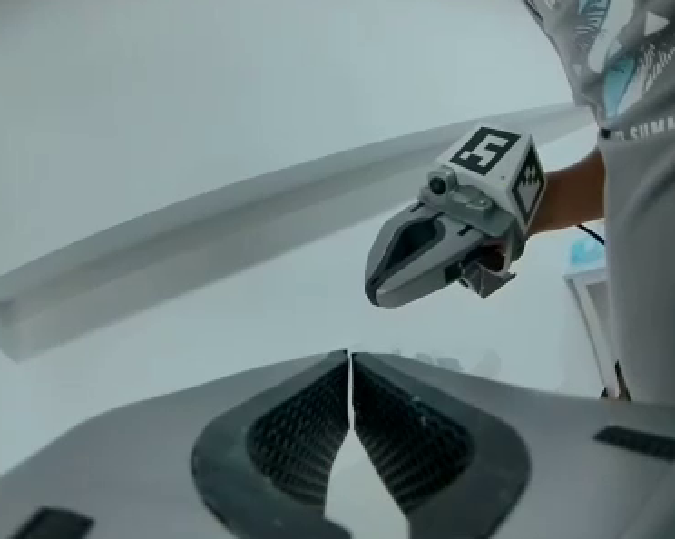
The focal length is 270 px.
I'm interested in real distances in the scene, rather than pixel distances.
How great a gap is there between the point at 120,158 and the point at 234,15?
47.6 centimetres

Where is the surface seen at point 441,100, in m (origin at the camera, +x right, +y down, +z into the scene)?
(0.326, -0.515, 0.707)

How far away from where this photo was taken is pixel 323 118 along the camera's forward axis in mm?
584

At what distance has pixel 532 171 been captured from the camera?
19.6 cm

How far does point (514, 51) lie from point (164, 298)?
1692mm

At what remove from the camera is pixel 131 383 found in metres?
0.56

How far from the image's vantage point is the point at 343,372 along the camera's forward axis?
108 millimetres

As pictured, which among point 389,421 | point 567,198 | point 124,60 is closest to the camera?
point 389,421

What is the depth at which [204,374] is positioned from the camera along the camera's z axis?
2.035 ft

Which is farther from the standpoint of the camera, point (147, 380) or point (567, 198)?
point (147, 380)

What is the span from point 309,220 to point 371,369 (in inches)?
25.54

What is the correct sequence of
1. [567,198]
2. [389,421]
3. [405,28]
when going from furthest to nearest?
[405,28]
[567,198]
[389,421]

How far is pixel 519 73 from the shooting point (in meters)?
0.88

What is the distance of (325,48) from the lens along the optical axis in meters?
0.59

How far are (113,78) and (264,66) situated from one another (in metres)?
0.36

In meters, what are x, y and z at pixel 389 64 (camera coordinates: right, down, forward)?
(0.150, -0.598, 0.652)

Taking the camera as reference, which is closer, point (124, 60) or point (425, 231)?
point (425, 231)

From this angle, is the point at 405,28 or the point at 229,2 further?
the point at 405,28

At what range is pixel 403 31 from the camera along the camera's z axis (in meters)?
0.68

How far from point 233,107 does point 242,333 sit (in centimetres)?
52.2

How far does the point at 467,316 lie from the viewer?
0.79 metres

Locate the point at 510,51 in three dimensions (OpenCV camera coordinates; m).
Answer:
(0.820, -0.988, 0.883)

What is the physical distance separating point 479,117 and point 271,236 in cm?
77.8
